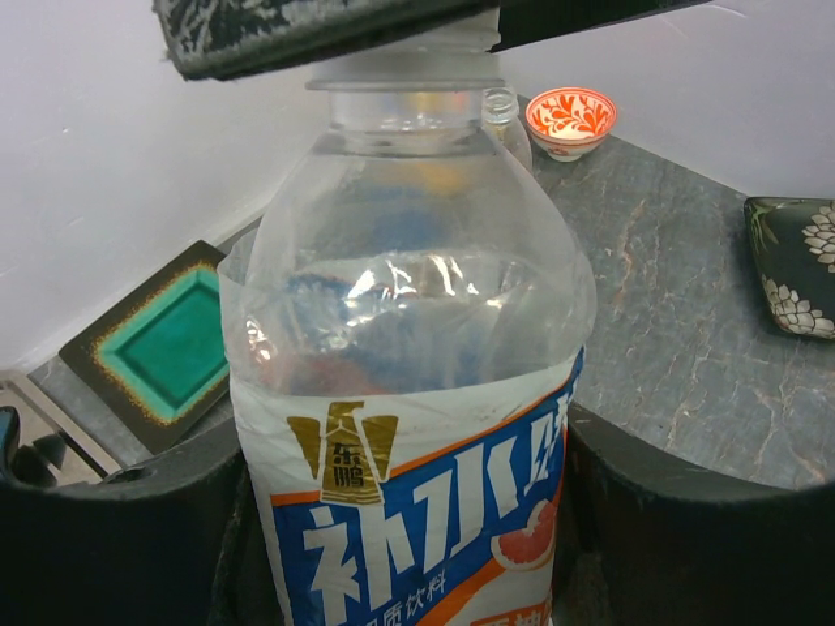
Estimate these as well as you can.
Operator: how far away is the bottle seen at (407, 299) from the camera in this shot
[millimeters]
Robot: I'd estimate 70 mm.
